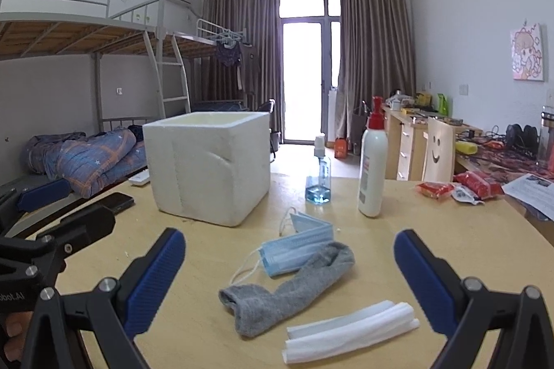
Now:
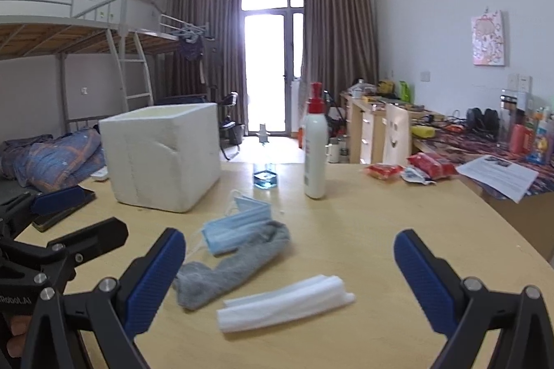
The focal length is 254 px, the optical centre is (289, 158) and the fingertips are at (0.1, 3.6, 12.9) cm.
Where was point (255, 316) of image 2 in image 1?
[326, 346]
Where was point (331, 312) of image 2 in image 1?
[396, 339]
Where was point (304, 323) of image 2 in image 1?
[370, 350]
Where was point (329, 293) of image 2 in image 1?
[400, 321]
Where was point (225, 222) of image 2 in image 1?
[285, 242]
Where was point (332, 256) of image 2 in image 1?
[392, 279]
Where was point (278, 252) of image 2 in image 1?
[342, 275]
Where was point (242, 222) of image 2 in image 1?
[303, 242]
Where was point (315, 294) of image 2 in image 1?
[386, 323]
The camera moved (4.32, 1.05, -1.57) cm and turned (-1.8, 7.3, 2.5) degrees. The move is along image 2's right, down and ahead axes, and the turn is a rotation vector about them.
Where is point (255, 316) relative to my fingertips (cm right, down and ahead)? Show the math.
Match in image 1: (326, 346)
Lens distortion: too large to triangulate
Depth by eye ≈ 18.1 cm
Right of the camera ≈ -2.8 cm
Down from the camera ≈ 13.2 cm
Offset = (right, down, depth) - fingertips = (-2.8, 13.2, 18.1) - (0.1, 3.6, 12.9) = (-2.9, 9.6, 5.2) cm
Between the fingers? no
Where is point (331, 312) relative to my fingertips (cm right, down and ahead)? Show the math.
Match in image 1: (396, 339)
Lens distortion: too large to triangulate
Depth by eye ≈ 20.9 cm
Right of the camera ≈ 4.1 cm
Down from the camera ≈ 14.9 cm
Offset = (right, down, depth) - fingertips = (4.1, 14.9, 20.9) - (0.1, 3.6, 12.9) = (4.0, 11.3, 8.0) cm
Between the fingers? no
